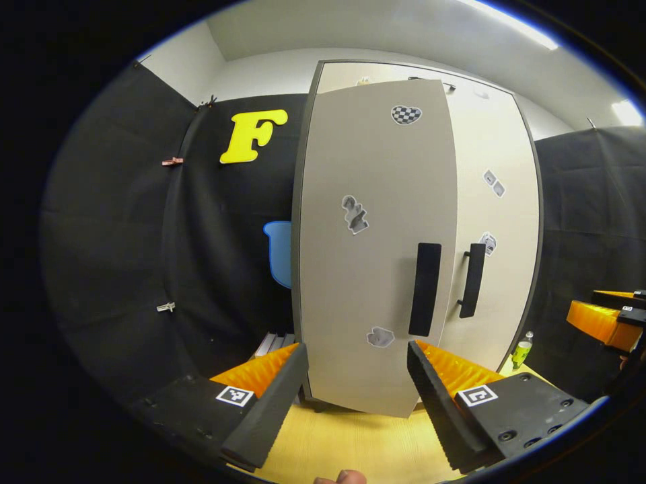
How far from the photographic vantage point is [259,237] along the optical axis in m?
0.922

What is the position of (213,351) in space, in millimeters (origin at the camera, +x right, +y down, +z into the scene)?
(-572, 603, 836)

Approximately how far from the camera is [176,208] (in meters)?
0.837

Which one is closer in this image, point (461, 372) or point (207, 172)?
point (461, 372)

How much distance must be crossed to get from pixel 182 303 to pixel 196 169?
2.335 ft

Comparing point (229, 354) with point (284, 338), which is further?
point (229, 354)

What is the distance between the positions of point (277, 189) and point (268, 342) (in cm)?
70.1

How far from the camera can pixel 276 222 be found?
36.35 inches

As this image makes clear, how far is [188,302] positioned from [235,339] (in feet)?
0.976

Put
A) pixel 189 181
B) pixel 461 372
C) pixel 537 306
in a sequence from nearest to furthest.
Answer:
pixel 461 372 → pixel 537 306 → pixel 189 181

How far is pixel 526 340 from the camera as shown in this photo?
0.354m

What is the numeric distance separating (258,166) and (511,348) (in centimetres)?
117.6

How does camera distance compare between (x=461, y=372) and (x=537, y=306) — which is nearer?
(x=461, y=372)

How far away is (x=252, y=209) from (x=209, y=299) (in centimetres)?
50.6

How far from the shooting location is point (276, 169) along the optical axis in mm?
924

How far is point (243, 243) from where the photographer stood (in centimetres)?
91.3

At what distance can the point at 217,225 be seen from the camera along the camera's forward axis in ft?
2.929

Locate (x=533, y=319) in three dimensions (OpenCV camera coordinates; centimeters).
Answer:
(75.7, 33.7, 44.7)

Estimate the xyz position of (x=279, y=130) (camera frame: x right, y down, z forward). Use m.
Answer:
(-0.239, -0.624, 0.922)

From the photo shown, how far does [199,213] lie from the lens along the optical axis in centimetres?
87.3

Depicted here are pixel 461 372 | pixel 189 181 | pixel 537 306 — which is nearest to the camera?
pixel 461 372

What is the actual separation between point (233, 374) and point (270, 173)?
3.147 ft

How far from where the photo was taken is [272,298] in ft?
3.019
